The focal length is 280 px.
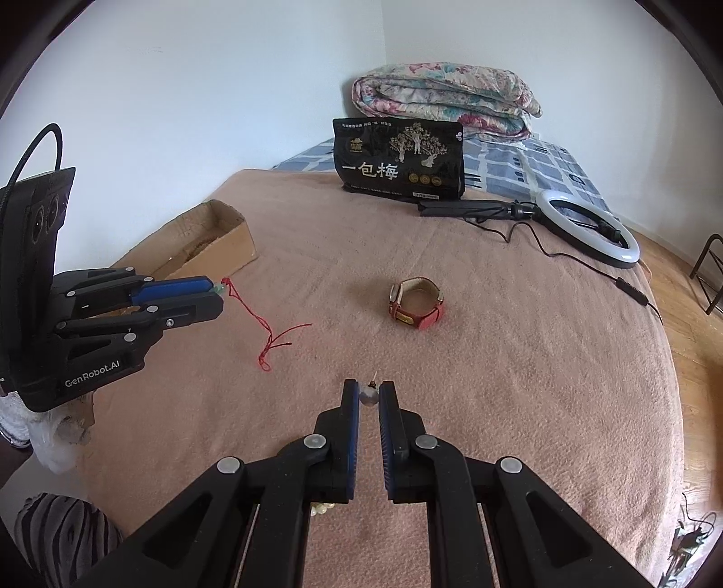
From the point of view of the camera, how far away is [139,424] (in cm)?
21.8

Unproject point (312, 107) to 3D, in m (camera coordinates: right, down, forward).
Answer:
(-0.187, -0.744, 0.791)

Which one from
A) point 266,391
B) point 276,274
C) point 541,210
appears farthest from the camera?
point 541,210

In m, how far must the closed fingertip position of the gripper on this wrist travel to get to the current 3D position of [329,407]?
0.115

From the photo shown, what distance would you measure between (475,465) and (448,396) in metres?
0.168

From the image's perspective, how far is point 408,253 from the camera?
36.5 cm

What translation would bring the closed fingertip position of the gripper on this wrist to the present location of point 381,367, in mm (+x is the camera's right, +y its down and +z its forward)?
(15, 13, 122)

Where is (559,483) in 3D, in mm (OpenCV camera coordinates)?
(165, 143, 157)

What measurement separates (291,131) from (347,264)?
28.13 inches

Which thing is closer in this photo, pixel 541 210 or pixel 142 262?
pixel 142 262

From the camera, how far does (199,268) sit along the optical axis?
0.312m

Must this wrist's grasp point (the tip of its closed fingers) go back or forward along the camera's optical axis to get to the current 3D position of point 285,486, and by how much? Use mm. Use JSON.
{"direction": "back", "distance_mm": 74}

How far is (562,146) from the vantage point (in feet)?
3.281

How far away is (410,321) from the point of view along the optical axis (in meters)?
0.277

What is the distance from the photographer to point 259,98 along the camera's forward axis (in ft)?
1.913

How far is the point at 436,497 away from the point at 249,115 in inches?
34.44

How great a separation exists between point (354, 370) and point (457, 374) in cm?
9.5

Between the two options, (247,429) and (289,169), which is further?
(289,169)

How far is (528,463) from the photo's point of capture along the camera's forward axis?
0.176 m

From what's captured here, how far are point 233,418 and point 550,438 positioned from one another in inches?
11.35

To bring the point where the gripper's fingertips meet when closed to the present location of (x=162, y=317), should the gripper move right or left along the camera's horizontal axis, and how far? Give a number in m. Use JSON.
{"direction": "left", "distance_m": 0.113}

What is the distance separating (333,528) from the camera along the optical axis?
0.160 m

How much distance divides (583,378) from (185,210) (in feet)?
2.633

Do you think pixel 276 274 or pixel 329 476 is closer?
pixel 329 476

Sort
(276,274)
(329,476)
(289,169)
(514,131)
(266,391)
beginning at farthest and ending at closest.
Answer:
(514,131), (289,169), (276,274), (266,391), (329,476)

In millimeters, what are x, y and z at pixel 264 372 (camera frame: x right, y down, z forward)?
(-98, 58, 256)

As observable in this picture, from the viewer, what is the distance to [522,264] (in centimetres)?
33.8
